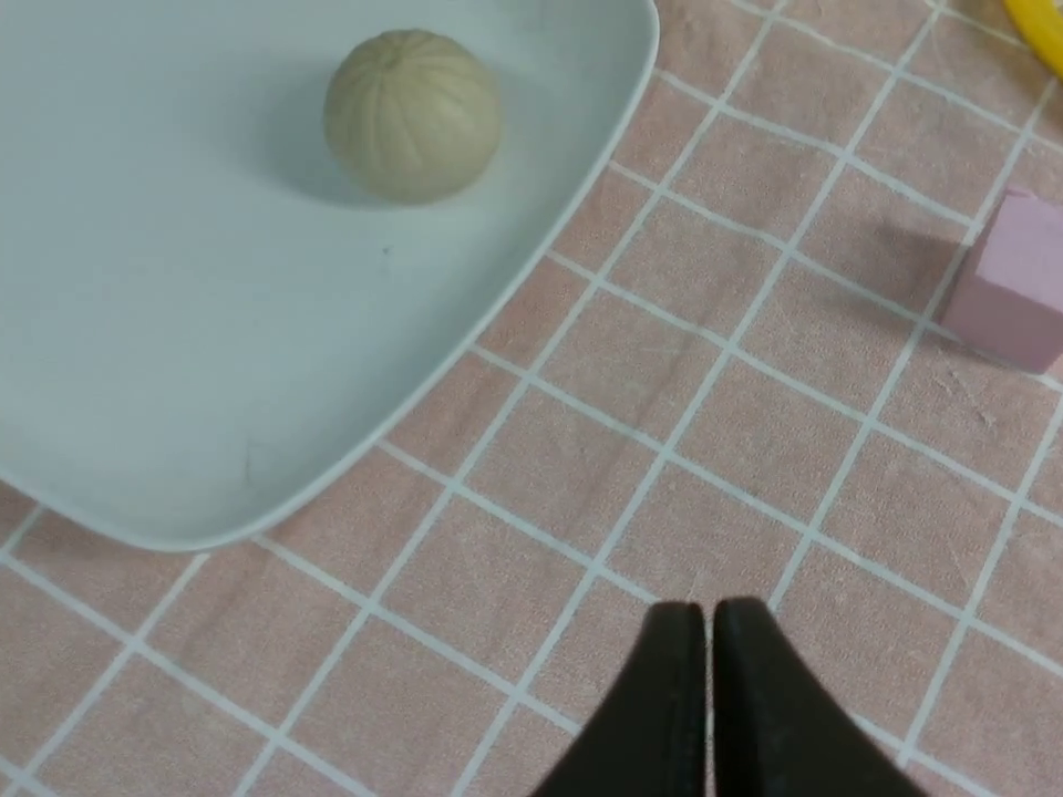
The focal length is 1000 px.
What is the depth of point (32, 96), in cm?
33.8
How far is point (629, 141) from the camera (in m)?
0.341
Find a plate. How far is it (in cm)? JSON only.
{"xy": [206, 317], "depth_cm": 30.9}
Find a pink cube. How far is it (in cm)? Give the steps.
Position in the image: (1023, 302)
Edges: (1001, 359), (1062, 207)
Apparent size = sqrt((1062 - 1001)^2 + (359 - 207)^2) = 164 px
True size ≈ 4.8 cm
Depth = focal length * true size / apparent size = 1000 * 4.8 / 164 = 29.3 cm
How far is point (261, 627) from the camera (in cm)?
27.9
